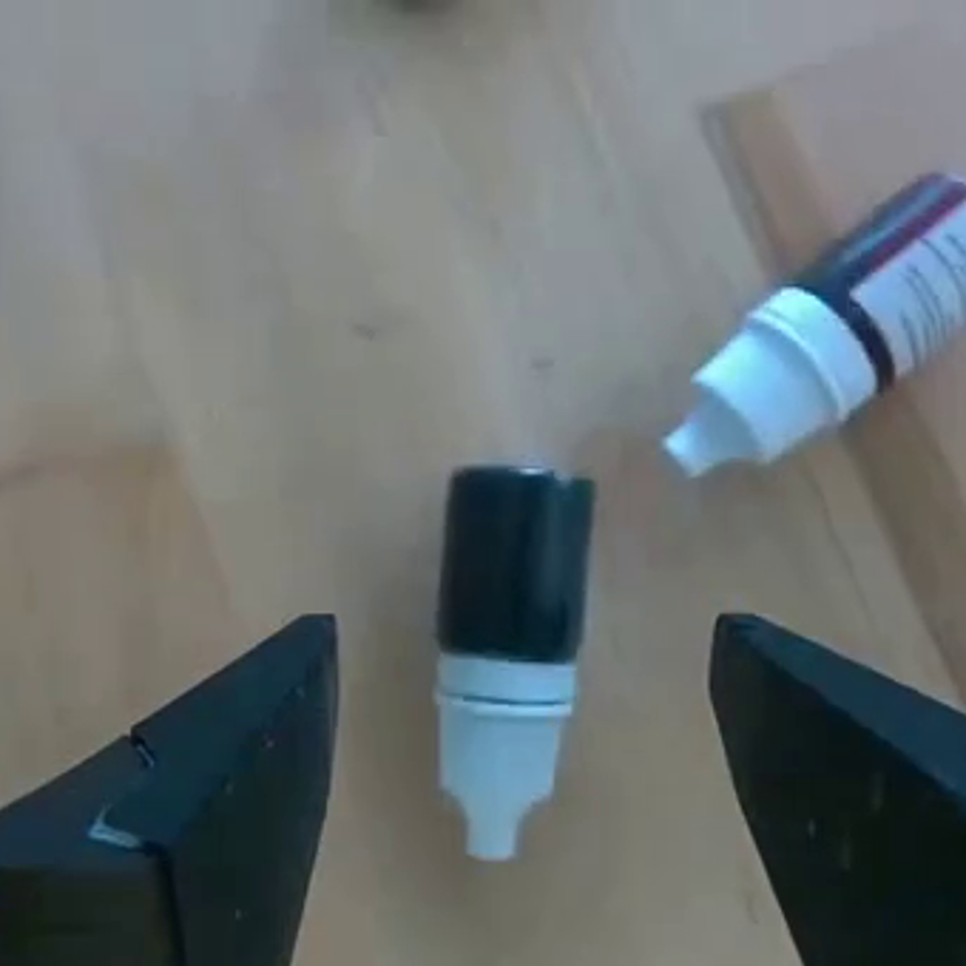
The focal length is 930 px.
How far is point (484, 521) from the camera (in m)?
0.111
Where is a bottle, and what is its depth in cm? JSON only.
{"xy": [927, 265], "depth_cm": 10.6}
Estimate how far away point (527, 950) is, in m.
0.122
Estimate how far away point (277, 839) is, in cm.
8.0
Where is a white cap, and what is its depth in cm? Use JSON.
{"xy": [788, 379], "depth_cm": 11.0}
